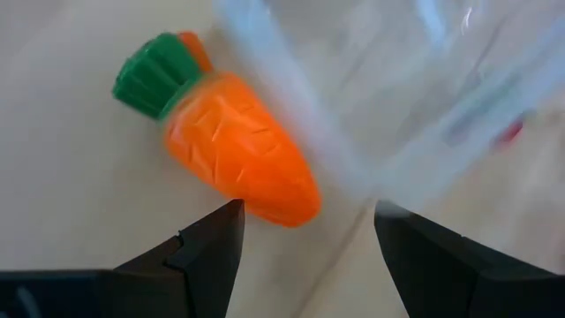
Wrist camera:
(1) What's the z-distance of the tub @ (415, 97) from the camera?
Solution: Roughly 8.4 inches
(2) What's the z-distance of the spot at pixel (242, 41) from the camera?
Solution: Roughly 6.7 inches
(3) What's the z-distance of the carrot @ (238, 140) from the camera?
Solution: Roughly 4.7 inches
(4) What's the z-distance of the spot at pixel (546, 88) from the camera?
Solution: Roughly 10.6 inches
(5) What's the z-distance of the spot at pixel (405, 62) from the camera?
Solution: Roughly 8.4 inches
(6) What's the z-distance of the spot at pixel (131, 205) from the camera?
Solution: Roughly 5.9 inches
